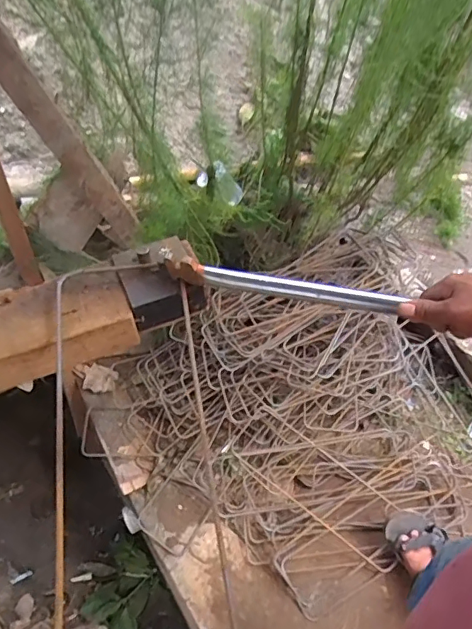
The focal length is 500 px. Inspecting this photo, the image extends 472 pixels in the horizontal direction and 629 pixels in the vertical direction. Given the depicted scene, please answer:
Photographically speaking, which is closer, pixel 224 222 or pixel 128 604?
pixel 224 222

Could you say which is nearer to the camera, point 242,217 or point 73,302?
point 73,302

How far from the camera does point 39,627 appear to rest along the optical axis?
5.022ft

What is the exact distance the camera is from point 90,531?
1.724 meters

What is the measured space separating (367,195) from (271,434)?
0.735m

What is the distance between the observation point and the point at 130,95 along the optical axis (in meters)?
0.976

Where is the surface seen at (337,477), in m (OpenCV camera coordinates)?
(0.267, 0.432, 1.320)

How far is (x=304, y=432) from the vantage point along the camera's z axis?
131.5cm

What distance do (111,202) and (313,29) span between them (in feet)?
1.867

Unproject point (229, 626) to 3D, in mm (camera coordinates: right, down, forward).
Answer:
(-15, 705, 1125)

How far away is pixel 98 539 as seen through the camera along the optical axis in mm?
1713

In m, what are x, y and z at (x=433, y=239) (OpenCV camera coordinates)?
(0.643, -0.245, 1.625)

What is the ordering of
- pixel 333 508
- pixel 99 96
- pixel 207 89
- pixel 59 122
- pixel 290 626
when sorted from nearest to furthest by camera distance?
pixel 59 122 → pixel 99 96 → pixel 290 626 → pixel 333 508 → pixel 207 89

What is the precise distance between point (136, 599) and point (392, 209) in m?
1.494

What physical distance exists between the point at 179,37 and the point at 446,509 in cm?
120.4

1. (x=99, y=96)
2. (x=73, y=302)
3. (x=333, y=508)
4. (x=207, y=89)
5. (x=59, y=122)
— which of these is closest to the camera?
(x=73, y=302)

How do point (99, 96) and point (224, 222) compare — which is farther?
point (224, 222)

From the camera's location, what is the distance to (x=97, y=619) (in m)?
1.539

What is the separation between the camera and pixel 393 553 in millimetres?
1186

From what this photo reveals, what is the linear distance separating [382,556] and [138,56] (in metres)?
1.192

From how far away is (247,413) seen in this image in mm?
1281

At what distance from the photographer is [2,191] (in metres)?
0.963

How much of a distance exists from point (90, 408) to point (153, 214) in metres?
0.639
